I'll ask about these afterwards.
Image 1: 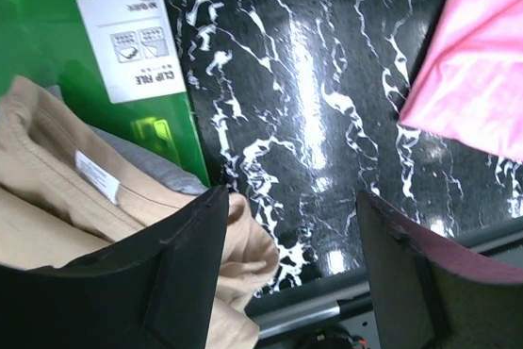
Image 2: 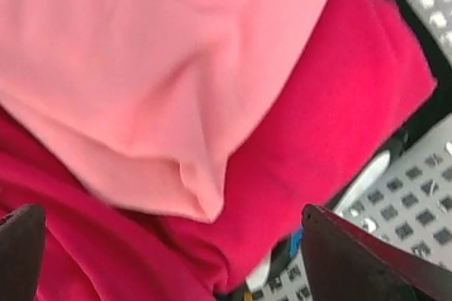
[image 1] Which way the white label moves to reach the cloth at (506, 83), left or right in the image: right.
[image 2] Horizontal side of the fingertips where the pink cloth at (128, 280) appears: left
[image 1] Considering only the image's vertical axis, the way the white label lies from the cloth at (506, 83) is up.
